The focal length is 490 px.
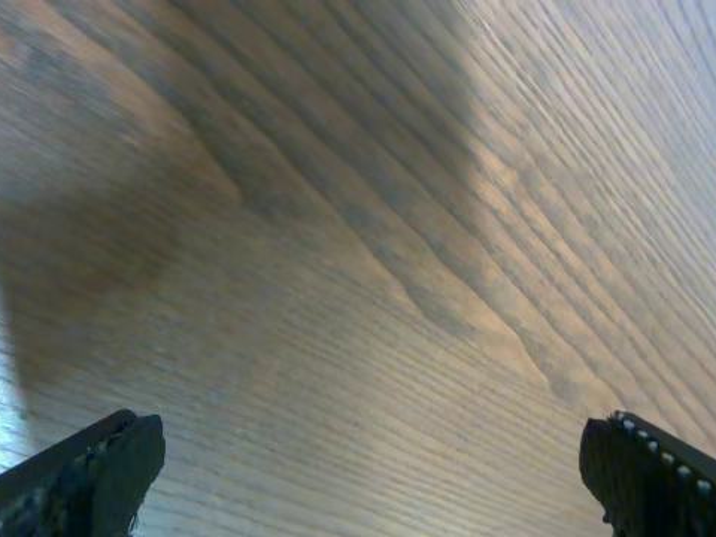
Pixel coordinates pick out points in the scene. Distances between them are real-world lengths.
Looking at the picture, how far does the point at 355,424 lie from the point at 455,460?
0.052 meters

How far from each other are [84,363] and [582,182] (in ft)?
0.673

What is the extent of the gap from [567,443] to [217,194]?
0.196 meters

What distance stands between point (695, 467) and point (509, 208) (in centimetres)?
13.9

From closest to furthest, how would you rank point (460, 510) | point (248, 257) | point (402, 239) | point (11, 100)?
point (11, 100)
point (248, 257)
point (402, 239)
point (460, 510)

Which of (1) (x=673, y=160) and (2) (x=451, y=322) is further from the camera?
(1) (x=673, y=160)

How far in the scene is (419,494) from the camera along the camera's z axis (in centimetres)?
18.8

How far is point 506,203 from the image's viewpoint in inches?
7.69

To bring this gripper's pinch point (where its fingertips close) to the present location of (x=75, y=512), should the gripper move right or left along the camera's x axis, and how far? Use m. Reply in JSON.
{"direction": "left", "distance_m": 0.044}

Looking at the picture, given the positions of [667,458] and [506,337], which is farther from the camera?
[506,337]

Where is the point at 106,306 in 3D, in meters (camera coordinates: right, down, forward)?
(-0.067, 0.010, 0.131)

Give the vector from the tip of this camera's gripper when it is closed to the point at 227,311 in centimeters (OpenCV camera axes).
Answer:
(-4.2, -2.1, 5.1)

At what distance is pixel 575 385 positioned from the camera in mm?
227

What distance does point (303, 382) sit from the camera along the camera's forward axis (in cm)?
16.0

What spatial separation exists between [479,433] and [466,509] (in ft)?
0.107

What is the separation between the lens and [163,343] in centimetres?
13.9

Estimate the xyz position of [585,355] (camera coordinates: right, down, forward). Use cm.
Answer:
(11.0, 4.2, 22.9)

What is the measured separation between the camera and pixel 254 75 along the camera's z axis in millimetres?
144

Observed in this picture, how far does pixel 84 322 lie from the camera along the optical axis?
0.129 m

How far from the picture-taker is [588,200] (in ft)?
0.719

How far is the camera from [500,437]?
0.206 meters

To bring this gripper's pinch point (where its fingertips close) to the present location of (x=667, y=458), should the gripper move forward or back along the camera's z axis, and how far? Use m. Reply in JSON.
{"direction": "back", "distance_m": 0.023}

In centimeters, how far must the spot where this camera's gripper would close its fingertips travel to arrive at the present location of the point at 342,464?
8.3

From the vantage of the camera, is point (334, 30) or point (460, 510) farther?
point (460, 510)

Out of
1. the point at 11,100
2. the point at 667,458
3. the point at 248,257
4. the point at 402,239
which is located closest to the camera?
the point at 667,458

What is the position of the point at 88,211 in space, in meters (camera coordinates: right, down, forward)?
(-0.069, -0.015, 0.127)

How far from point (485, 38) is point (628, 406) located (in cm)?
19.9
